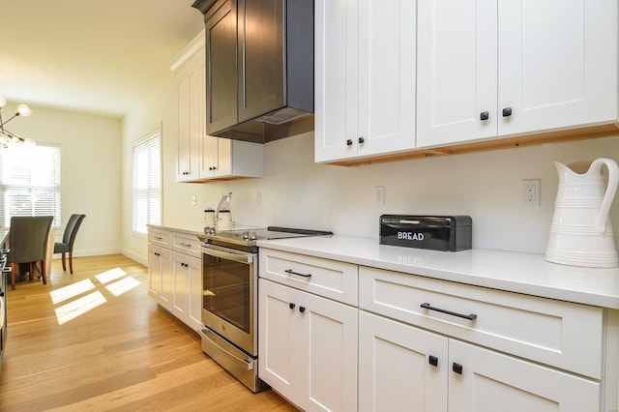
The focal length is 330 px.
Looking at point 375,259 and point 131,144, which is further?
point 131,144

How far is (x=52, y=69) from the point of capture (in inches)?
171

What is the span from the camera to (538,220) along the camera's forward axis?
139cm

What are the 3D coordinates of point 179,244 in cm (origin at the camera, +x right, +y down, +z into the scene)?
(-113, 33, 291)

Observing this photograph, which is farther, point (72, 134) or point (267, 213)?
point (72, 134)

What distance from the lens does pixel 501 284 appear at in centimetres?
96

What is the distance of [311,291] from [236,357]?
2.74 feet

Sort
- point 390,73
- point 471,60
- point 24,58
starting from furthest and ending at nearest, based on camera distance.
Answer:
point 24,58
point 390,73
point 471,60

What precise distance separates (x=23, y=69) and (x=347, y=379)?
545 centimetres

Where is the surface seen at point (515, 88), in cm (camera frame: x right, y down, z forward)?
(72, -41, 117)

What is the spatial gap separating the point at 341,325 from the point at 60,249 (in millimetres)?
5352

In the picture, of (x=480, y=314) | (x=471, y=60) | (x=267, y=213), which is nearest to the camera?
(x=480, y=314)

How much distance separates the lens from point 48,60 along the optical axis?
4094 millimetres

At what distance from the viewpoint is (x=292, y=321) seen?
5.56ft

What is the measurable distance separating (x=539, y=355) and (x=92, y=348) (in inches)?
113

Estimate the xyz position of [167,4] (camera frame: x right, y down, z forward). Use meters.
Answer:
(-1.24, -1.76, 2.92)

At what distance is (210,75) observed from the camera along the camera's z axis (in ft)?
8.75

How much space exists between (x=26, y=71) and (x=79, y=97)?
3.63ft

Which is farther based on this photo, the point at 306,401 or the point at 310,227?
the point at 310,227

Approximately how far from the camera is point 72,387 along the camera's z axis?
79.1 inches

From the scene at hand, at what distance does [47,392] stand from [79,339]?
2.68ft

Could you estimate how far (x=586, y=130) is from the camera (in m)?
1.13

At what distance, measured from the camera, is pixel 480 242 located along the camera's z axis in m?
1.56
